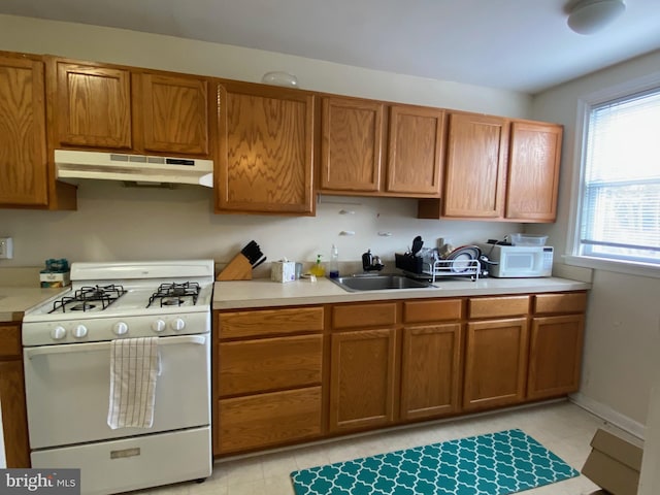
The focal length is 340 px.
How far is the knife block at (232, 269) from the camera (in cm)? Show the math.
Edges: (217, 275), (252, 275)
True size: about 23.5 cm
Size in pixels = 252 - 217 = 35 px
Depth = focal length * true size / size in pixels = 340 * 23.5 / 35 = 228.3 cm
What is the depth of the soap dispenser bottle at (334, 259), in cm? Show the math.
Edges: (335, 246), (333, 279)
True size: about 25.4 cm
Size in pixels = sqrt((335 - 333)^2 + (279 - 246)^2) = 33 px
Depth = focal length * true size / size in pixels = 340 * 25.4 / 33 = 261.7 cm
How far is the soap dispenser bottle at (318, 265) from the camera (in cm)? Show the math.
Edges: (318, 254), (318, 277)
True size: about 17.5 cm
Size in pixels = 277 - 254 = 23 px
Depth = focal length * true size / size in pixels = 340 * 17.5 / 23 = 258.7 cm
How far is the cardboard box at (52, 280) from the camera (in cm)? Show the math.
Edges: (39, 279), (69, 279)
True size: about 17.7 cm
Size in pixels = 69 - 39 = 30 px
Depth = focal length * true size / size in pixels = 340 * 17.7 / 30 = 200.6 cm
